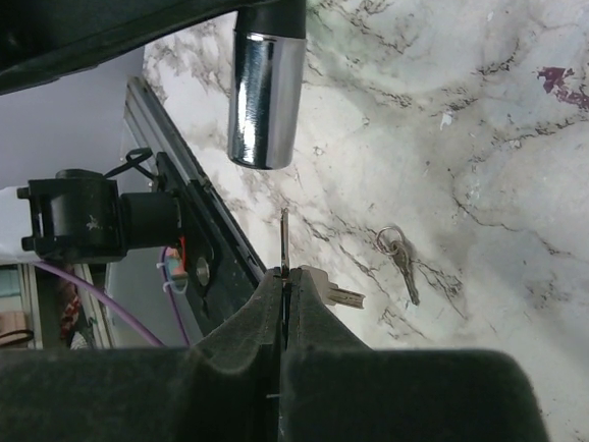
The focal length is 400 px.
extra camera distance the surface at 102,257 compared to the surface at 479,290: 22 cm.
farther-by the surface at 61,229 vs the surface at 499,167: 20 cm.
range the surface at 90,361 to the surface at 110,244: 40 cm.
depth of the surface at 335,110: 25 cm.
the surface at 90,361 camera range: 3 cm.
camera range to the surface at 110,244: 39 cm.
